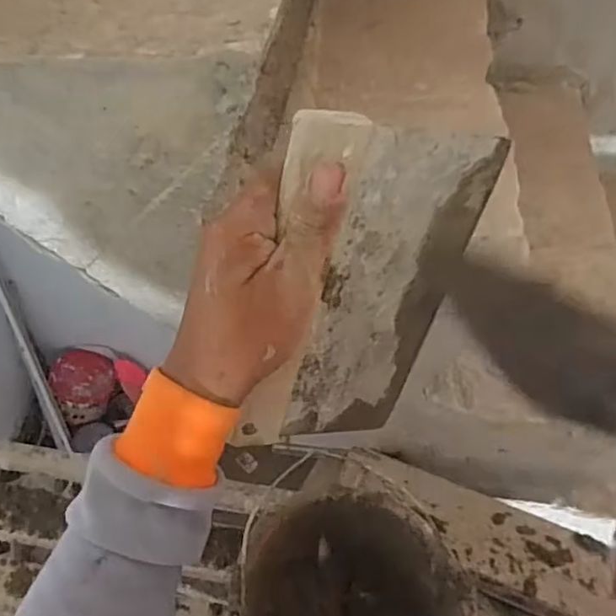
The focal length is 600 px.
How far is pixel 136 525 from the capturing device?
0.27 metres

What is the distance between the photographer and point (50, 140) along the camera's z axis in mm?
475

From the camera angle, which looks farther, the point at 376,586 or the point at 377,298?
the point at 376,586

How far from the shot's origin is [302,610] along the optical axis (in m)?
0.66

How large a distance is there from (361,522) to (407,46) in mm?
626

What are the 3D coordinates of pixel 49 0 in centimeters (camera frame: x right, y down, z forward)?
(-21.3, -25.0, 49.0)

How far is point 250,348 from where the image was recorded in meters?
0.28

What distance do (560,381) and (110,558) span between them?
0.25m

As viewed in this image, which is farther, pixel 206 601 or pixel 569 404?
pixel 206 601

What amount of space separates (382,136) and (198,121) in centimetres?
21.4

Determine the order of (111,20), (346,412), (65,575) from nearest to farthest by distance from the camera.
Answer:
(65,575)
(346,412)
(111,20)

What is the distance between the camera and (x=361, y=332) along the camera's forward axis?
13.90 inches

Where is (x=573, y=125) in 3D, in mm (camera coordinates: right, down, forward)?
(428, -294, 1089)

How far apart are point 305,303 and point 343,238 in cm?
5.3

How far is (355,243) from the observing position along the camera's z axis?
315mm

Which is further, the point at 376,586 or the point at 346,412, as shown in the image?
the point at 376,586

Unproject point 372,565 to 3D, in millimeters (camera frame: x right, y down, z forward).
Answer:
(74, 298, 677)

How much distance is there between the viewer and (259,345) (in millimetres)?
278

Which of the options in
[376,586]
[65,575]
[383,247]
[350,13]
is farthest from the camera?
[350,13]

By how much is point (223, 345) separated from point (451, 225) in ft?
0.45

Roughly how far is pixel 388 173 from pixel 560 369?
132 mm

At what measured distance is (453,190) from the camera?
316 mm

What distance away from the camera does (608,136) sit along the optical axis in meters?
1.28
